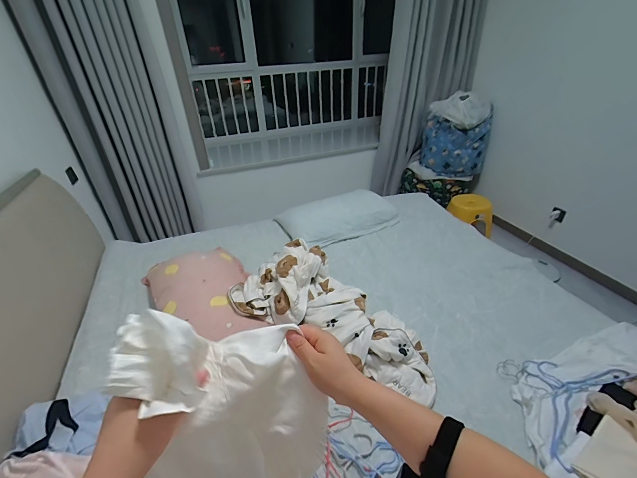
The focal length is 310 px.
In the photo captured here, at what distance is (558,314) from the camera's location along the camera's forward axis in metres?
1.174

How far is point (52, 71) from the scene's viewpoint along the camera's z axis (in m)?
1.729

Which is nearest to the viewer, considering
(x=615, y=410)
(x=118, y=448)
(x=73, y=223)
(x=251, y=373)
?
(x=118, y=448)

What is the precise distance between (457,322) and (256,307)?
785 mm

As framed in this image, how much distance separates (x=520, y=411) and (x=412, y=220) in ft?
3.779

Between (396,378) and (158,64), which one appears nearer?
(396,378)

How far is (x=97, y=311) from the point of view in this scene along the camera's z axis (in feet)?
3.947

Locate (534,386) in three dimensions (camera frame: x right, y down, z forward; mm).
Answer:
(657, 448, 930)

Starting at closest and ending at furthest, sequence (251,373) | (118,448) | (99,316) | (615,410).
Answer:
1. (118,448)
2. (251,373)
3. (615,410)
4. (99,316)

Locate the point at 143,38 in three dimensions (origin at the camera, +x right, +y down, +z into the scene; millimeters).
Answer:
(-1015, -1161, 1783)

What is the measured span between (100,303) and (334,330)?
3.162 ft

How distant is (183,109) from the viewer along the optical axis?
2138mm

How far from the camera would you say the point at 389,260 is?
158.2 centimetres

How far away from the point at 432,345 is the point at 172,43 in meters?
2.390

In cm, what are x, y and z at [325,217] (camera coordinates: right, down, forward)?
(3.7, -11.2, 163.6)

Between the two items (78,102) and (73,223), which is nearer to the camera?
(73,223)

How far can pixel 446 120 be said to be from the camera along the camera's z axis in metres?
2.473

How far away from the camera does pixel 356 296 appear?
117.4 cm

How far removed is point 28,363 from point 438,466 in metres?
1.331

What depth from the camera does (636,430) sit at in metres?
0.764

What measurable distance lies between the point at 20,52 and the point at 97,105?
15.25 inches

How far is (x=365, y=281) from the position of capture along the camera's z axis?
1420 mm

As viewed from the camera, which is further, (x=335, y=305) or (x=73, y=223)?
(x=73, y=223)
